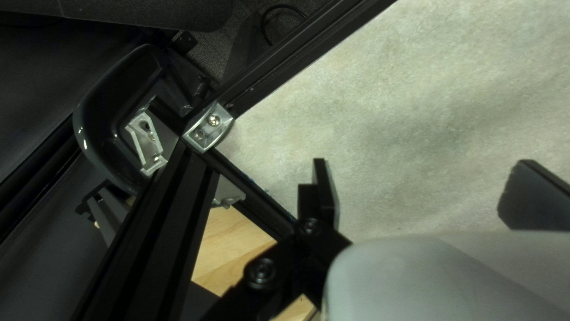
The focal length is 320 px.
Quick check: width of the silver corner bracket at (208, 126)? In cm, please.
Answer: 2.3
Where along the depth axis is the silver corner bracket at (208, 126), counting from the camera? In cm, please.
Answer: 22.6
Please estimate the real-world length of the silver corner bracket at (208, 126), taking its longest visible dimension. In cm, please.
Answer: 3.4
